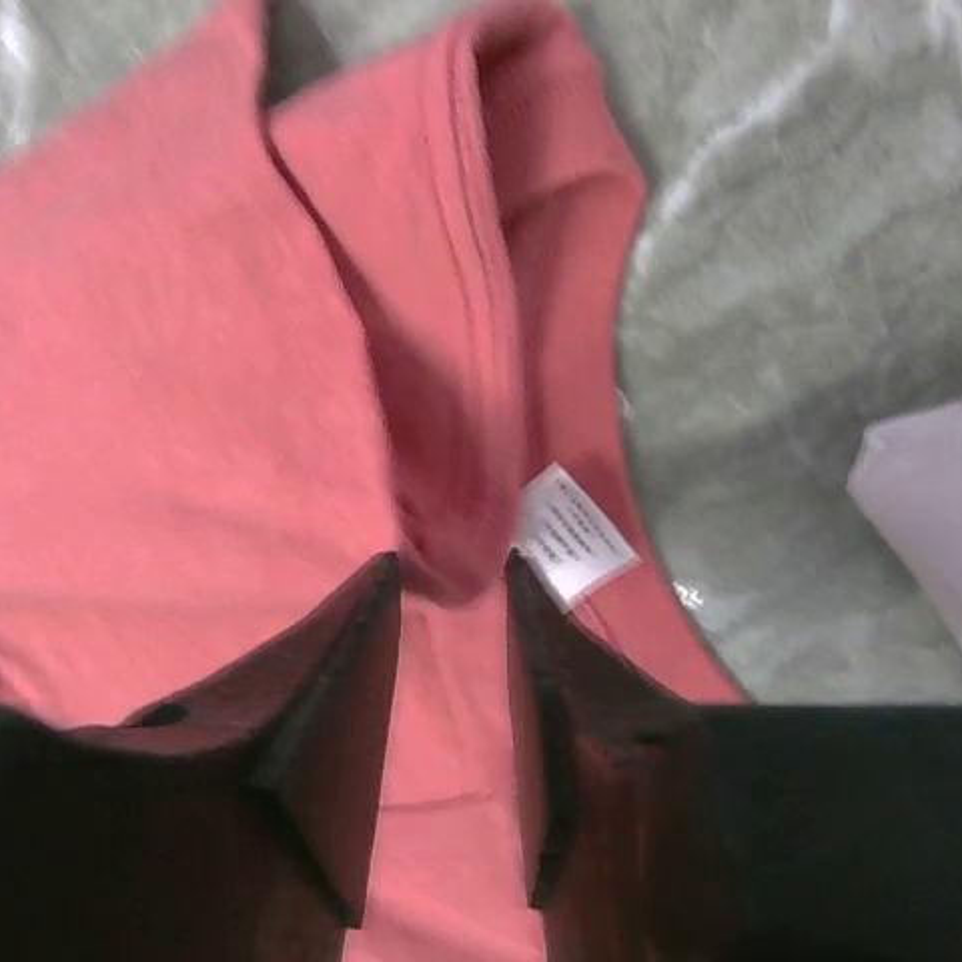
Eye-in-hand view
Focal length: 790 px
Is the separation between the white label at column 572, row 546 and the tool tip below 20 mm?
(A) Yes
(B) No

B

